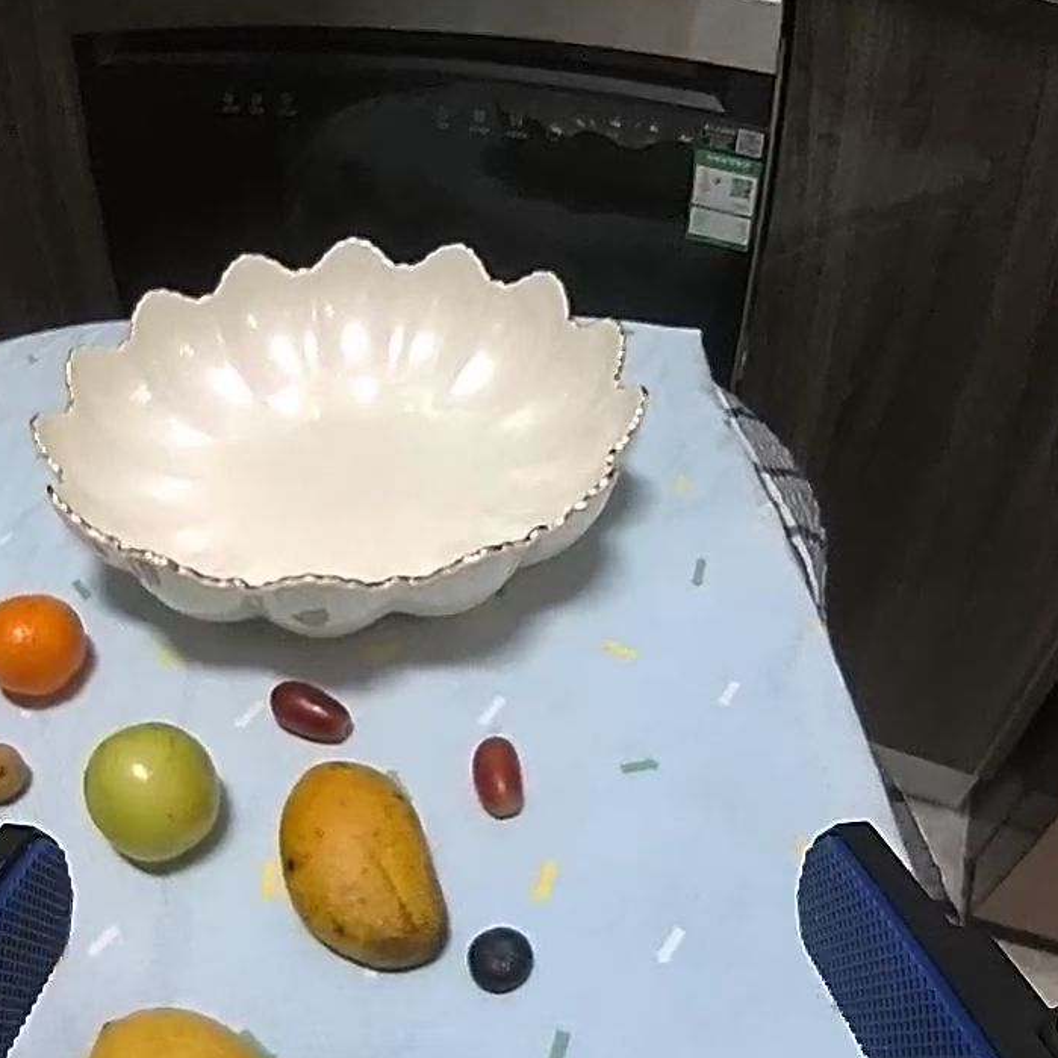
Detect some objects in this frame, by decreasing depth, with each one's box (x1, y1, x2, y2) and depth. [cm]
- white scalloped bowl: [33, 241, 645, 636], 49.5 cm
- green round fruit: [83, 722, 221, 864], 29.7 cm
- dark blueberry: [468, 928, 534, 994], 28.0 cm

